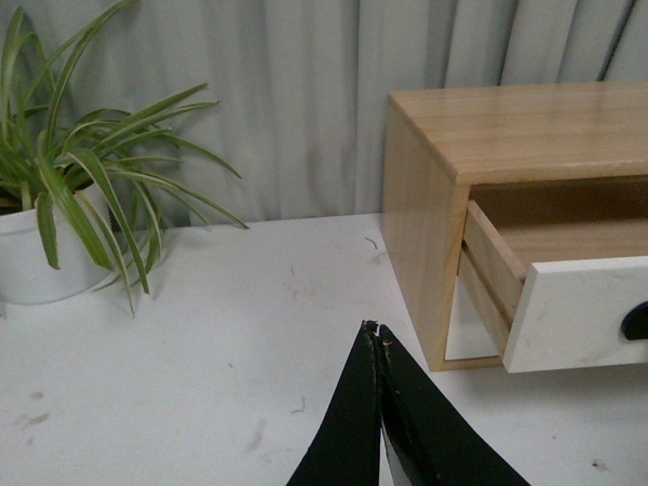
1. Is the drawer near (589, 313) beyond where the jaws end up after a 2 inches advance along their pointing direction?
yes
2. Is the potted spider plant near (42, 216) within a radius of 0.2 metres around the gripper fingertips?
no
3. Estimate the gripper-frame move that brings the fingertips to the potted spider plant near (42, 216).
You'd move 10.7 inches left, 4.6 inches down and 10.9 inches forward.
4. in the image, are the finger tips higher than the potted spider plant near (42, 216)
No.
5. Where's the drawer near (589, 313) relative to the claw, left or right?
The answer is right.
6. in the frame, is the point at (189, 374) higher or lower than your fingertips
The point at (189, 374) is lower in the frame.
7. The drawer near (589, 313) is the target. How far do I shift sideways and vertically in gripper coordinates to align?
The sideways and vertical offset from the gripper's axis to the drawer near (589, 313) is 5.6 inches right and 3.6 inches down.
